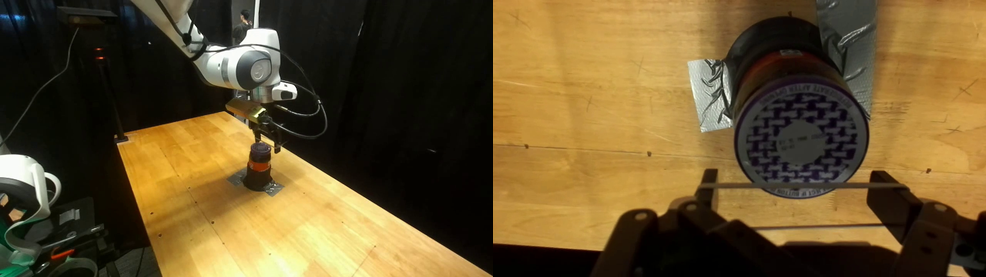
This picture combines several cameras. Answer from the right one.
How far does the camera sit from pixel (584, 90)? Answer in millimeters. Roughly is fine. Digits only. 275
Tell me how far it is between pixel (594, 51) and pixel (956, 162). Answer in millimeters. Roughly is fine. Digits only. 369
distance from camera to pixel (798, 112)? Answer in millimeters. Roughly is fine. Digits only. 132
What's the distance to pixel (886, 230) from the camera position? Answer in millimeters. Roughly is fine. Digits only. 336
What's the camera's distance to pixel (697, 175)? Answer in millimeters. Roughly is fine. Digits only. 310
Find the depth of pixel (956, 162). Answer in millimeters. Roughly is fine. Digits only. 288
